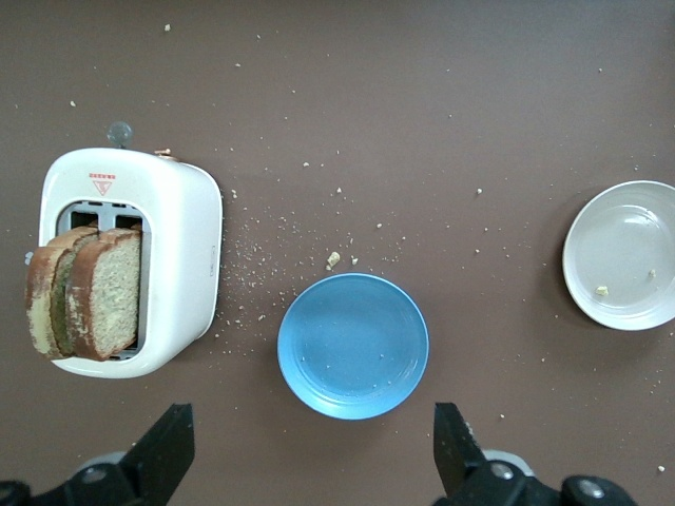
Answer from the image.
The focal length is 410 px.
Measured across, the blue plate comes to 19.7 cm.
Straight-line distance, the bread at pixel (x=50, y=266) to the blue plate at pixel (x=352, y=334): 35.2 cm.
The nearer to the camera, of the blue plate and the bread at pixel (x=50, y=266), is the bread.
